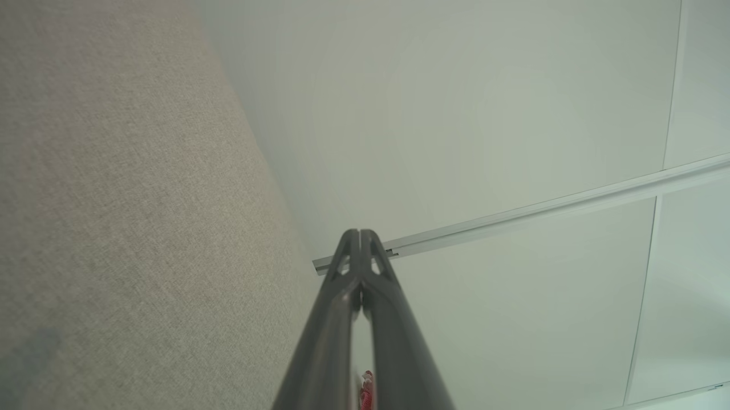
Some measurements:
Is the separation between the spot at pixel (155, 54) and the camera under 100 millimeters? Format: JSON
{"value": false}
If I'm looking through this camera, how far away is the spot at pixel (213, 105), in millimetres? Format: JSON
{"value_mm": 287}
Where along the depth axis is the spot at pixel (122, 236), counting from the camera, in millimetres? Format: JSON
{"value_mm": 156}
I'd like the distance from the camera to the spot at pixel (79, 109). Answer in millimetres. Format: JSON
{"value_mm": 150}
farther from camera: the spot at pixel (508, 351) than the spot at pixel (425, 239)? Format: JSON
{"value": true}
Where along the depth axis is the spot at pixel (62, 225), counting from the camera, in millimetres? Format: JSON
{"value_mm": 129}
